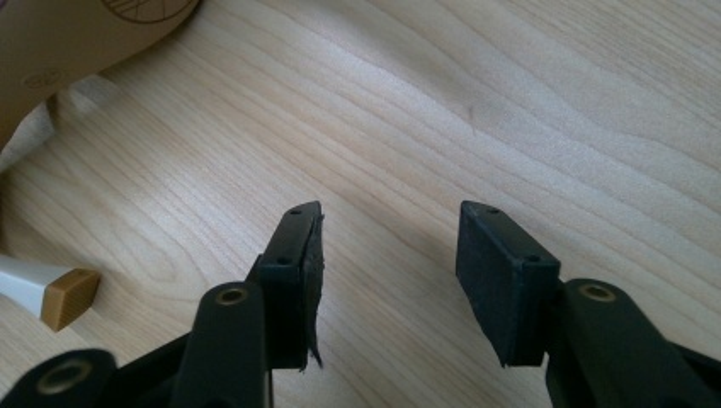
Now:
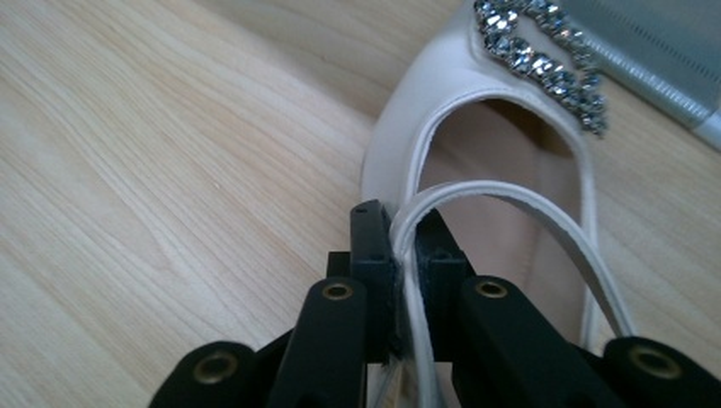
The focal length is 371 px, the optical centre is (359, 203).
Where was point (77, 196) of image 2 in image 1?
out of view
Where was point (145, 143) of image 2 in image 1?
out of view
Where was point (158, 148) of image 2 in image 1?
out of view
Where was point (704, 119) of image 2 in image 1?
out of view
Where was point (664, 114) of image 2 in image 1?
out of view
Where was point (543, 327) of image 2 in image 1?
on the gripper
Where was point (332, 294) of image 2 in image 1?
on the gripper
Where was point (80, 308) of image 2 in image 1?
out of view
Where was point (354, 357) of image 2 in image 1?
on the gripper
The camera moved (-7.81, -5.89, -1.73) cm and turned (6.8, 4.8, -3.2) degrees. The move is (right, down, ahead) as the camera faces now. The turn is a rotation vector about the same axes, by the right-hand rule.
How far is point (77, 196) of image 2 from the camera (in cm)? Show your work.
In image 1: out of view, so can't triangulate
Depth by eye ~ 15.6 cm
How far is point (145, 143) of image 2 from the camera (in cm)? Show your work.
In image 1: out of view, so can't triangulate
Depth by eye ~ 16.1 cm
